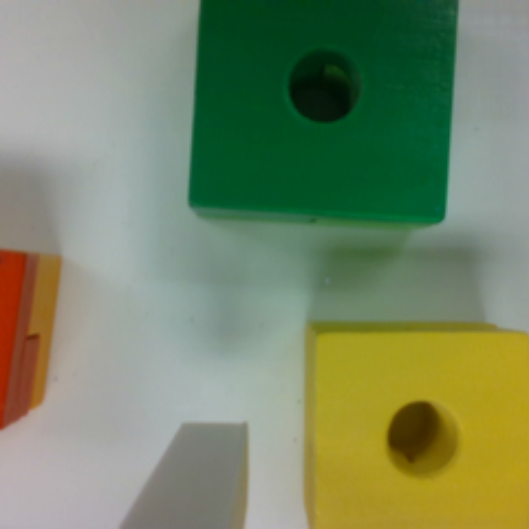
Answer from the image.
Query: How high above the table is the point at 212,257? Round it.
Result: ~0 inches
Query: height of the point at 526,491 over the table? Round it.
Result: ~1 inch
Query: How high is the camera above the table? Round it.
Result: ~7 inches
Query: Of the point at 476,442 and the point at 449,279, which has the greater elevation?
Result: the point at 476,442
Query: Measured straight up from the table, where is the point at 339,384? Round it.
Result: ~1 inch
